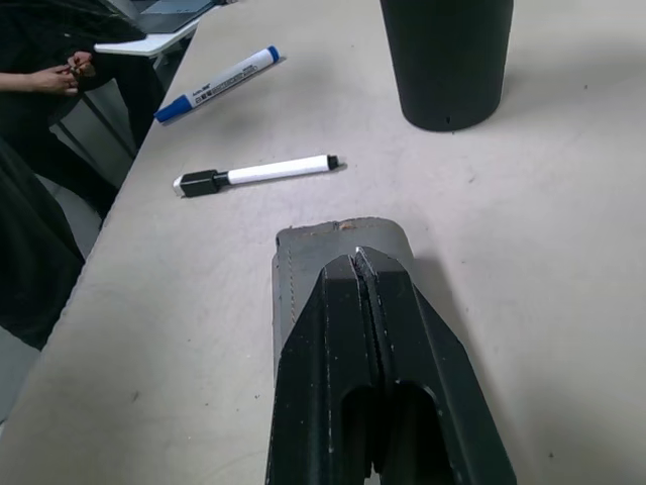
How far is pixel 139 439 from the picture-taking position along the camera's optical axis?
16.8cm

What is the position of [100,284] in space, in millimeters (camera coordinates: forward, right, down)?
(244, -136, 26)

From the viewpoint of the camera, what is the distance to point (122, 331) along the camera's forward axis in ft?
0.69

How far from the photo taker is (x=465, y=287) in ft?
0.56

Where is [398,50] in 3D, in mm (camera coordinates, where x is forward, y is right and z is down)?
(228, 45, -110)

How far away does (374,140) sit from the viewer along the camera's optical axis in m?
0.26

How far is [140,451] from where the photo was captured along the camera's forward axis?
0.538 feet

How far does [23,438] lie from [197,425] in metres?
0.09

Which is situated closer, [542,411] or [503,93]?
[542,411]

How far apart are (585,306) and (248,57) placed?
352 millimetres

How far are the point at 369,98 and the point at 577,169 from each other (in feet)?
0.50

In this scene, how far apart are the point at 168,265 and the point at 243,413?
0.11 metres

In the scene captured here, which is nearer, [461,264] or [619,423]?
[619,423]

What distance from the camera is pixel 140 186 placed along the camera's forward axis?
309 millimetres

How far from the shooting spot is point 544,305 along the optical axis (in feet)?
0.51

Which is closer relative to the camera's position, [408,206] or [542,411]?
[542,411]

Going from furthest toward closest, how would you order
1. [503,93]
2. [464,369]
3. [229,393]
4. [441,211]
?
1. [503,93]
2. [441,211]
3. [229,393]
4. [464,369]

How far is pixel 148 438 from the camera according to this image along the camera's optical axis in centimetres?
16.7

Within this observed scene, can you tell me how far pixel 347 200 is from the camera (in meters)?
0.23

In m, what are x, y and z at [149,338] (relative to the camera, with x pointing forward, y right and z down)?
(0.203, -0.087, 0.049)

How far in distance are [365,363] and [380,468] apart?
0.02m

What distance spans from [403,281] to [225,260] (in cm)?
16.5

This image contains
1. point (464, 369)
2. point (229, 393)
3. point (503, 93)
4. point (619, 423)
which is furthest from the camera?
point (503, 93)
